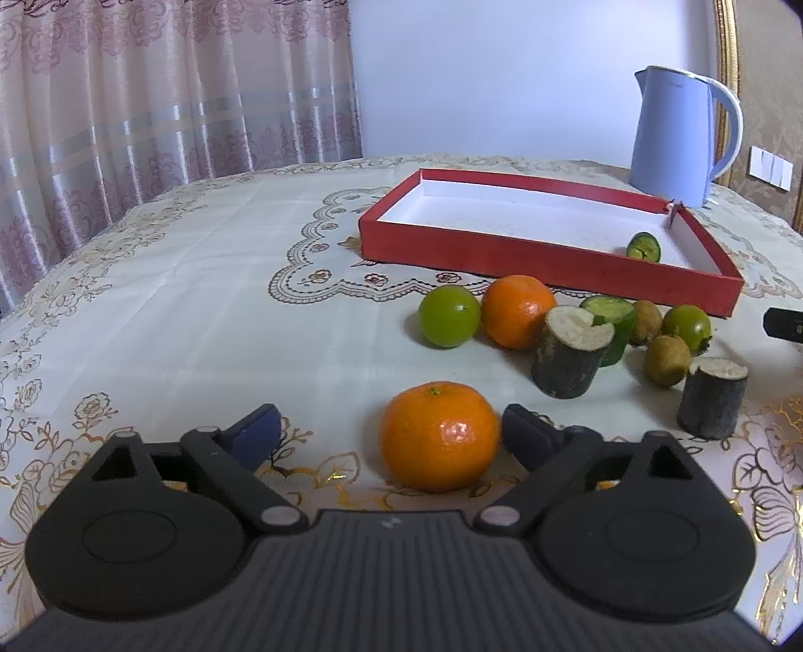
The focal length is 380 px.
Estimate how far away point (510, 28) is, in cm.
85.5
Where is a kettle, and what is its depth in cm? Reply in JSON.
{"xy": [673, 164], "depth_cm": 43.4}
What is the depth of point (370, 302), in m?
0.247
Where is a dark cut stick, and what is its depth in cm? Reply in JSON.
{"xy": [706, 381], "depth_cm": 11.9}
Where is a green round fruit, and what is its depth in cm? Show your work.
Pixel: (450, 309)
Edges: (449, 285), (449, 347)
Span in pixels = 347 − 285 = 62 px
Physical span ≈ 3.2 cm
Distance = focal length × physical span ÷ span in pixels = 380 × 3.2 ÷ 62 = 19.6 cm
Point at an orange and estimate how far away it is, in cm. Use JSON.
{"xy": [439, 431], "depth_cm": 11.8}
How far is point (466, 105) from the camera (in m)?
1.062
